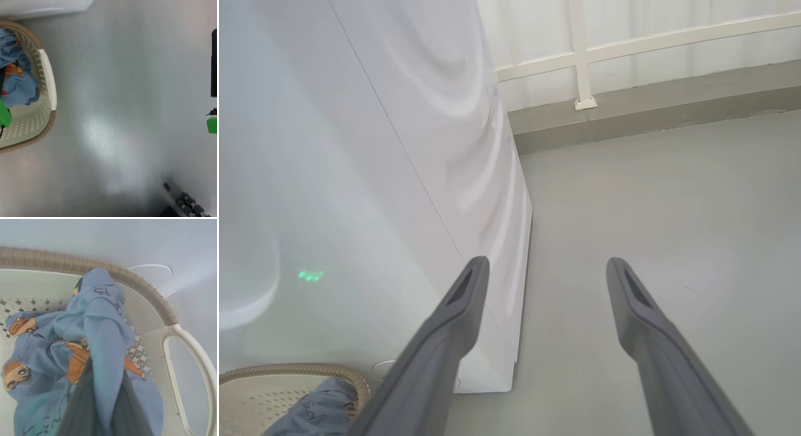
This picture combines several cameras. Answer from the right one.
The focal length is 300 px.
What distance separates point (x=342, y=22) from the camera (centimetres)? Close to 19.3 centimetres.
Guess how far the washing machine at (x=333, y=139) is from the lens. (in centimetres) About 18.2 centimetres from the camera.
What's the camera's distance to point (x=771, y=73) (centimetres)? It's about 90.2 centimetres away.
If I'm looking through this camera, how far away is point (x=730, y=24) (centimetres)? Maybe 85.3 centimetres.
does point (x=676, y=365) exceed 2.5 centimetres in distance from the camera Yep.
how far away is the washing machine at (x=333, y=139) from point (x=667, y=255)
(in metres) 0.535 metres or so.
